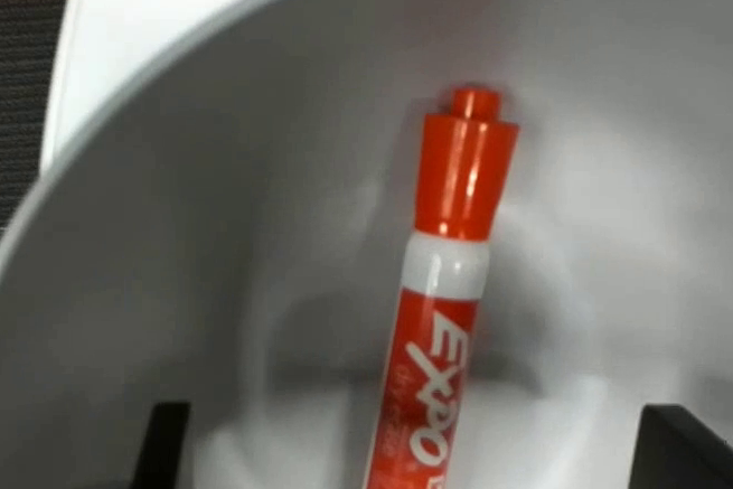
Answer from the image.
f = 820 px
Give me the range from the camera to the red cap at (470, 139). No need to be exact.
~6 inches.
I need the length of the red cap at (470, 139). No need to be exact.
~1 inch.
Am I right that the red cap at (470, 139) is wider than 1.2 inches? (yes/no)
No.
